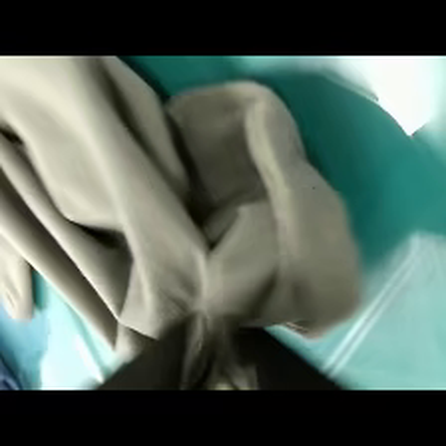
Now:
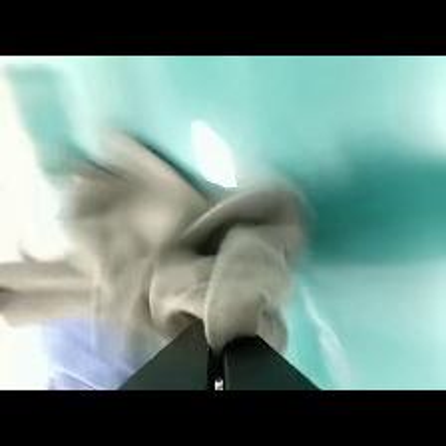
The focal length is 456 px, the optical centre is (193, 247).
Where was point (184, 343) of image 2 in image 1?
on the gripper
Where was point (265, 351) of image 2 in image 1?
on the gripper
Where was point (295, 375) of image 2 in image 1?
on the gripper
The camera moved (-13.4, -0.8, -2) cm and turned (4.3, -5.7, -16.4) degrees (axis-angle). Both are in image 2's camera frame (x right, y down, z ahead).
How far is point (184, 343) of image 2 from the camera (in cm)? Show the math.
In image 1: it moves with the camera, so can't triangulate
Estimated depth ≈ 15.8 cm
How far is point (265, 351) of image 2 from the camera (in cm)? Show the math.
In image 1: it moves with the camera, so can't triangulate
Estimated depth ≈ 15.0 cm
